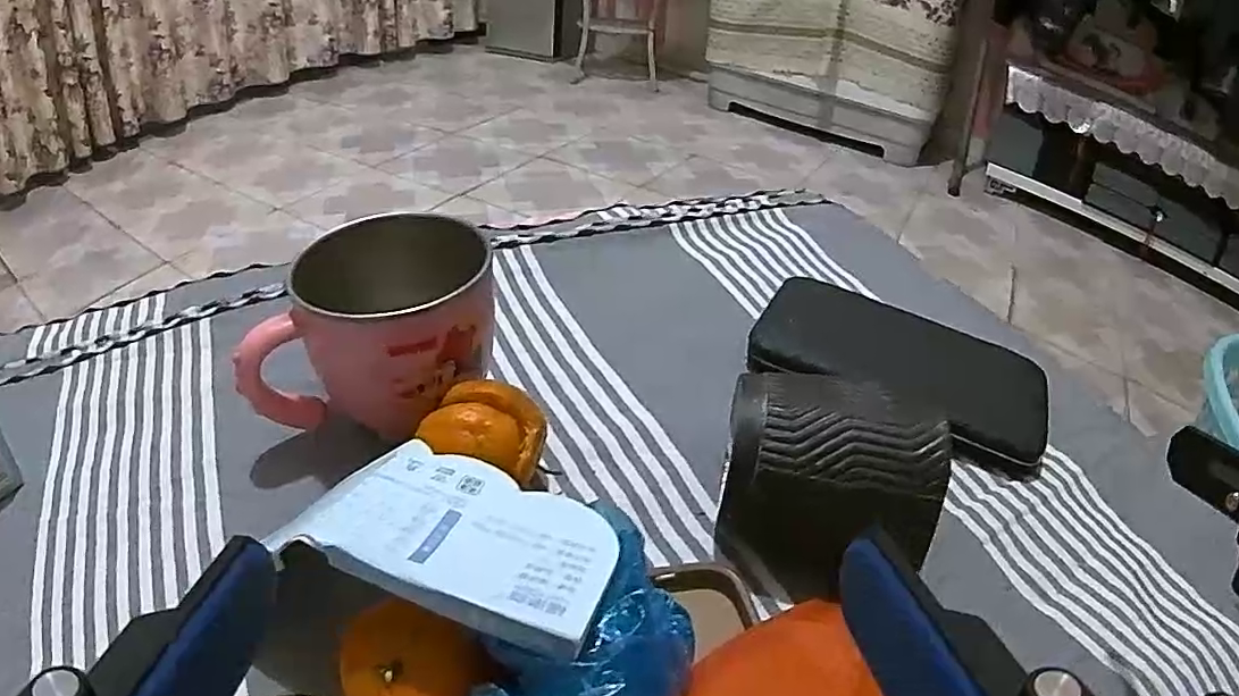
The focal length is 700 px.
For the black case @ [815, 325] to get to the pink cup @ [430, 262], it must be dragged across the image to the left.
In this photo, the way the orange fruit @ [412, 663] must go, left or right, to reach the black case @ [815, 325] is right.
the on-screen vertical direction for getting the pink cup @ [430, 262] to the orange fruit @ [412, 663] is down
The vertical direction in the picture that takes the orange fruit @ [412, 663] to the black case @ [815, 325] is up.
Relative to the black case @ [815, 325], the orange fruit @ [412, 663] in camera depth is closer.
